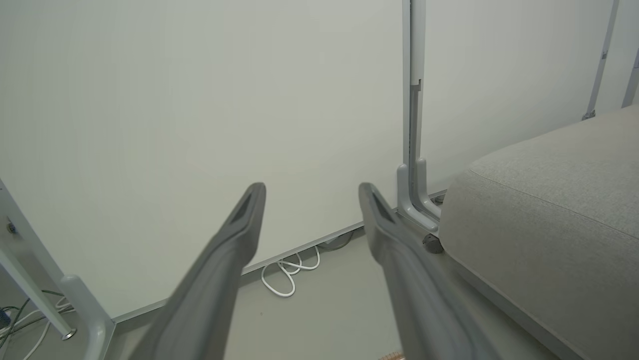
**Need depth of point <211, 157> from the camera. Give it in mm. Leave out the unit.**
587

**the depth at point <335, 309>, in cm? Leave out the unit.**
65.7

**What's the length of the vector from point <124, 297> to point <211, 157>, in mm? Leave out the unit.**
442

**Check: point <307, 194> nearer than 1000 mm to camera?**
yes

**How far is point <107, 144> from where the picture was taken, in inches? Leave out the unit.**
19.6

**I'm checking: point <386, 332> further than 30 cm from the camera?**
yes

